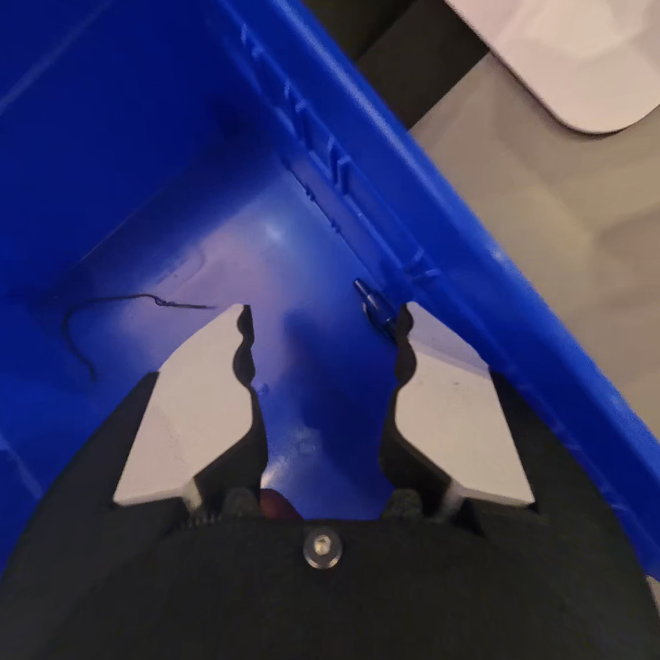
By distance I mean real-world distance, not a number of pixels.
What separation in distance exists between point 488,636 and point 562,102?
221 millimetres

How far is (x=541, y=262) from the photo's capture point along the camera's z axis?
170 mm

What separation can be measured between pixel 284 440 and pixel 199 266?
115mm

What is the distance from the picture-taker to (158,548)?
0.048 meters

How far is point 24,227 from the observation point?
149mm

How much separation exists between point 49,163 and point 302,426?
0.175 metres

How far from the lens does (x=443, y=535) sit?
0.050 meters

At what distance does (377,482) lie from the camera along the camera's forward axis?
0.181 m

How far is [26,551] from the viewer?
0.167 ft

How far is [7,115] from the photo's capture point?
11.2cm

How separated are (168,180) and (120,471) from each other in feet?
0.576

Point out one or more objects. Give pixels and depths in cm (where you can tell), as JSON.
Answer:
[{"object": "thin black thread", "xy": [115, 298]}, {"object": "blue bin", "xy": [114, 119], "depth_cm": 13.7}]

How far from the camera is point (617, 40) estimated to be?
0.159m

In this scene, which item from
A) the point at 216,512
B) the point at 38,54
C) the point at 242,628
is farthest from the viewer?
the point at 38,54

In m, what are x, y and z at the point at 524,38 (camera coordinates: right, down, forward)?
(0.100, -0.150, 0.162)

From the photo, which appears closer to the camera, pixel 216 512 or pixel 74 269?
pixel 216 512

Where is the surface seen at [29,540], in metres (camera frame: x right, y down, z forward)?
(-0.051, 0.036, 0.052)

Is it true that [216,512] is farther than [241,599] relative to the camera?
Yes
